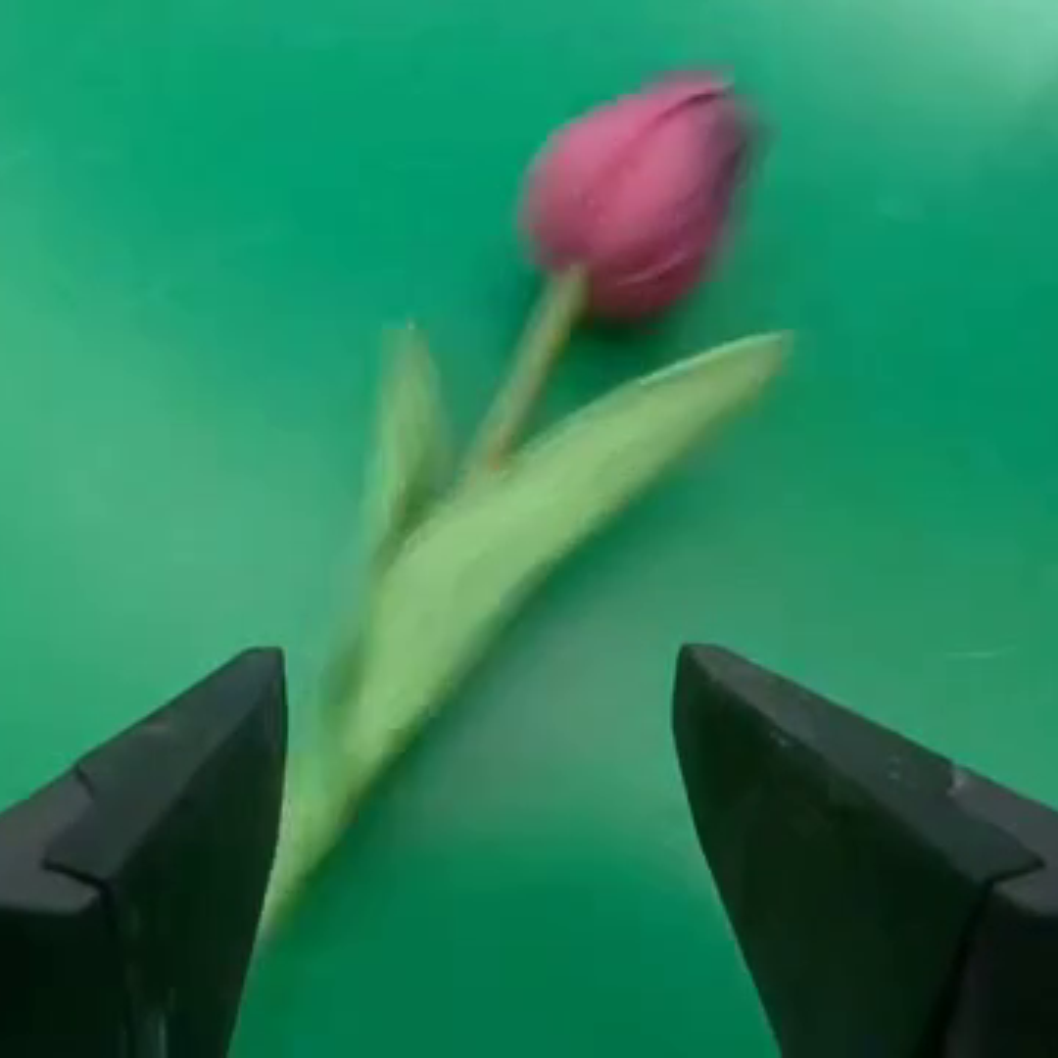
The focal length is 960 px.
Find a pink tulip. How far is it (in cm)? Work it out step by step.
Position in the image: (636, 192)
Edges: (538, 255), (741, 154)
Size in pixels = sqrt((741 - 538)^2 + (255 - 154)^2) = 227 px
True size: about 4.0 cm
Distance = focal length * true size / size in pixels = 960 * 4.0 / 227 = 16.9 cm
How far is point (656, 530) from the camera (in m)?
0.171
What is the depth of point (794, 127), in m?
0.198
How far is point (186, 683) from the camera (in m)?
0.167
